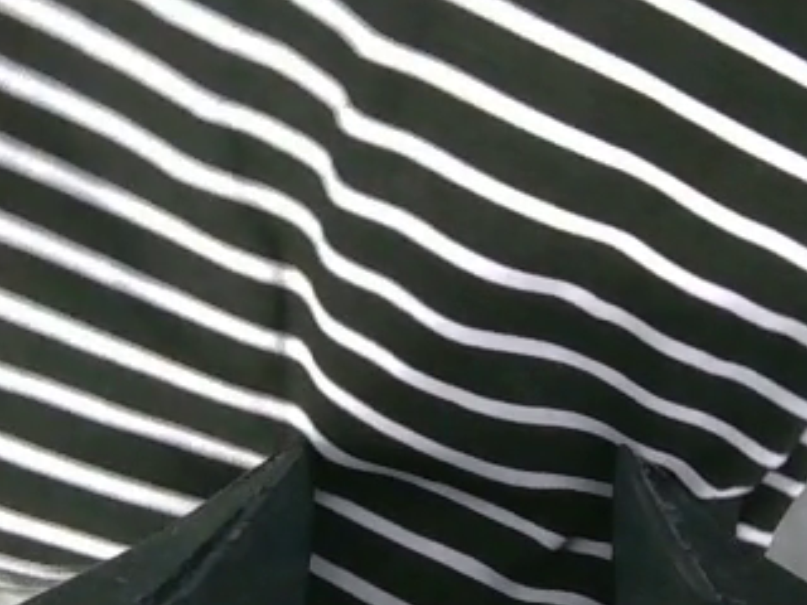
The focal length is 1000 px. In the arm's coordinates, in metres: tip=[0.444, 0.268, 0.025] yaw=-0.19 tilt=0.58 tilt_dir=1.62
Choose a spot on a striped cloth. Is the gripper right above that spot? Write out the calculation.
Striped cloth: pixel (482, 122)
Going straight down, the gripper lands at: (462, 470)
Error right in the image ≈ 0.003 m
Error up in the image ≈ 0.053 m
Image right, in the arm's axes = (cos(yaw), sin(yaw)) = (cos(-0.19), sin(-0.19)) = (0.982, -0.189)
Image up, in the arm's axes = (-sin(yaw), cos(yaw)) = (0.189, 0.982)
Move = error right * image right + error up * image up = 0.003 * (0.982, -0.189) + 0.053 * (0.189, 0.982) = (0.013, 0.051) m
New position = tip + move = (0.444, 0.268) + (0.013, 0.051) = (0.457, 0.319) m
Length of the move = sqrt(0.013^2 + 0.051^2) = 0.053 m
Lined up (within 0.02 m)? 0.053 >= 0.02, so no
